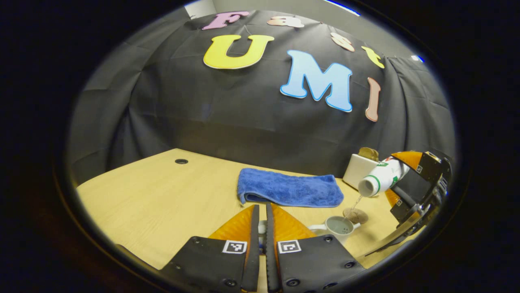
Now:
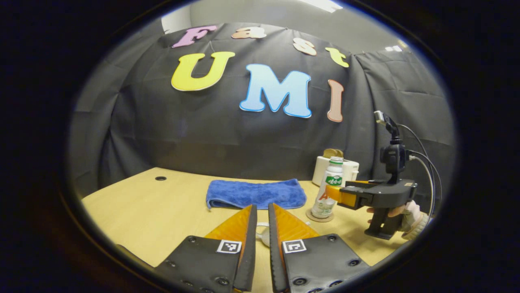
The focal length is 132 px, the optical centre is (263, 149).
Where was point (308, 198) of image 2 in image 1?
[345, 197]
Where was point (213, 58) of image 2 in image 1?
[250, 40]
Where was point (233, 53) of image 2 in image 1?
[272, 38]
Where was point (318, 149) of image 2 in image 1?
[353, 146]
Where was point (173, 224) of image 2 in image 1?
[196, 221]
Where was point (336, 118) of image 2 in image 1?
[372, 117]
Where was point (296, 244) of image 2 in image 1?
on the gripper
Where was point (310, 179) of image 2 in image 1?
[341, 176]
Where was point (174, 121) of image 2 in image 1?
[204, 100]
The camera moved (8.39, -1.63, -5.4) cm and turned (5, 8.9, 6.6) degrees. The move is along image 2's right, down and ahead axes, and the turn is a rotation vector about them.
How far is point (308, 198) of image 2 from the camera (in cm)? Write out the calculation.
Match in image 1: (345, 197)
Lens distortion: too large to triangulate
Depth by eye ≈ 51.6 cm
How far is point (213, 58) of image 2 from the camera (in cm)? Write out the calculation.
Match in image 1: (250, 40)
Lens distortion: too large to triangulate
Depth by eye ≈ 60.0 cm
